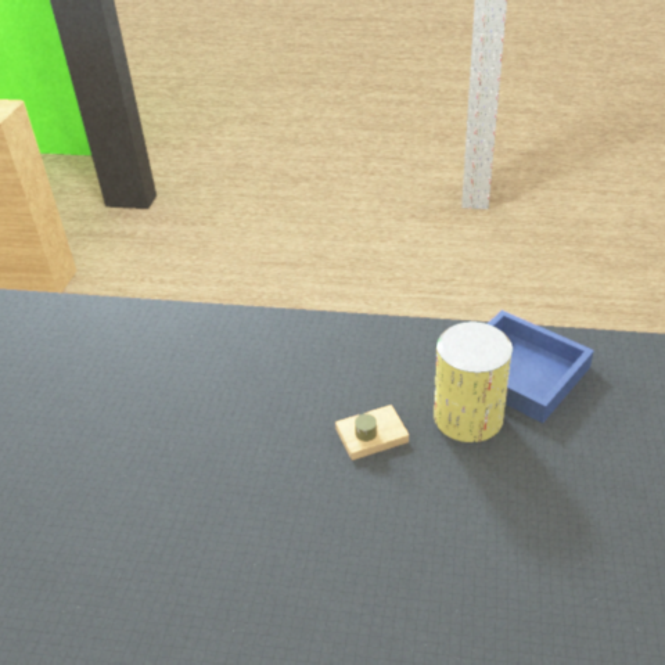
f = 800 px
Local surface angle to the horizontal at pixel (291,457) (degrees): 0°
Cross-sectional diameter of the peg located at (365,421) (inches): 1 inch
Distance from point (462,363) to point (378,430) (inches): 5 inches
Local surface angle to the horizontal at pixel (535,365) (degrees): 0°
